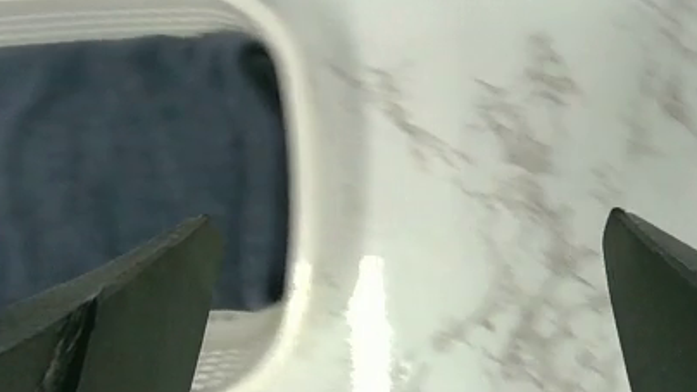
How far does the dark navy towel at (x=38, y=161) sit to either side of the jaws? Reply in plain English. 9.8 in left, approximately.
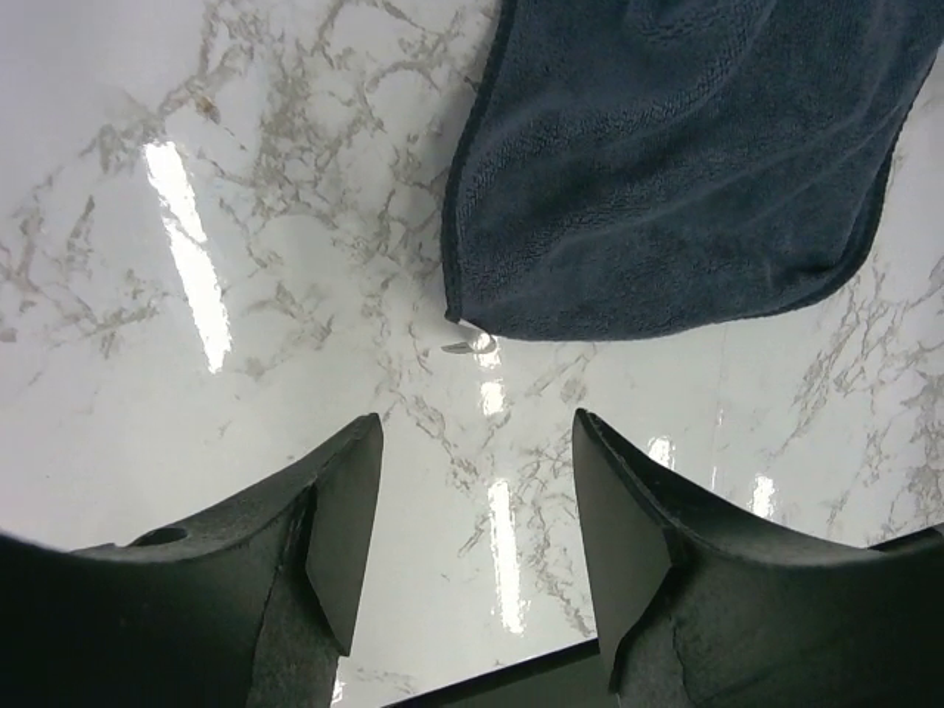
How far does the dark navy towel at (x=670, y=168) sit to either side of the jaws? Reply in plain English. 2.6 in right, approximately.
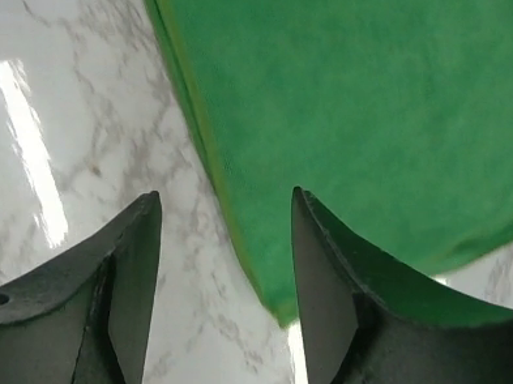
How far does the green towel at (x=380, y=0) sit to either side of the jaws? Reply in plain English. 3.5 in right, approximately.
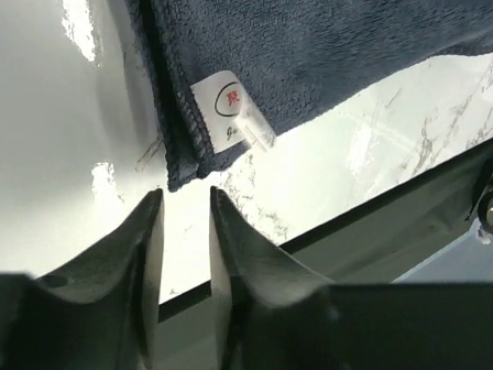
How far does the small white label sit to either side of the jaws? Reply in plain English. 0.7 in right, approximately.
